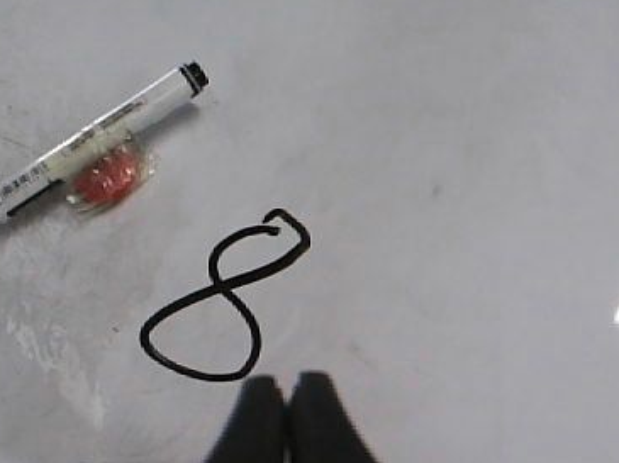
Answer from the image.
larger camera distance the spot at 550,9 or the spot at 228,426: spot at 550,9
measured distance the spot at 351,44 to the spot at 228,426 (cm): 32.2
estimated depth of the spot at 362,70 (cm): 38.8
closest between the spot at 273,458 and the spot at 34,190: spot at 273,458
